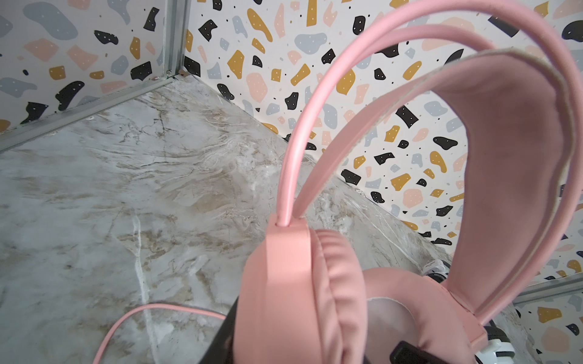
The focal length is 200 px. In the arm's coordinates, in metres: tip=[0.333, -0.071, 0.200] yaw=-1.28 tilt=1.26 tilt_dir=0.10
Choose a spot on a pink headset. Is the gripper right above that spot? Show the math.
Pink headset: pixel (316, 311)
Where the gripper would land: (196, 357)
Gap right in the picture ≈ -0.007 m (as if seen from straight overhead; perspective puts the point's pixel right of the landing spot)
Gap up in the picture ≈ -0.008 m (as if seen from straight overhead; perspective puts the point's pixel above the landing spot)
Picture right, in the arm's axes = (cos(yaw), sin(yaw)) = (cos(-1.28), sin(-1.28)) = (0.287, -0.958)
Picture up, in the arm's axes = (-sin(yaw), cos(yaw)) = (0.958, 0.287)
Move = gap right × picture right + gap up × picture up = -0.007 × (0.287, -0.958) + (-0.008) × (0.958, 0.287) = (-0.010, 0.004) m
New position = tip + move = (0.333, -0.071) + (-0.010, 0.004) = (0.323, -0.067) m
Distance to move = √((-0.010)² + 0.004²) = 0.011 m
Lined up (within 0.02 m)? 0.011 < 0.02, so yes
